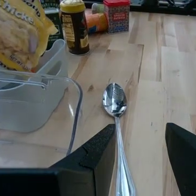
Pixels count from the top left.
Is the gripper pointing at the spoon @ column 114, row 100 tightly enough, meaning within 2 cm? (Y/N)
N
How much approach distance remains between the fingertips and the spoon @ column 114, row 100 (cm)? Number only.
15.9
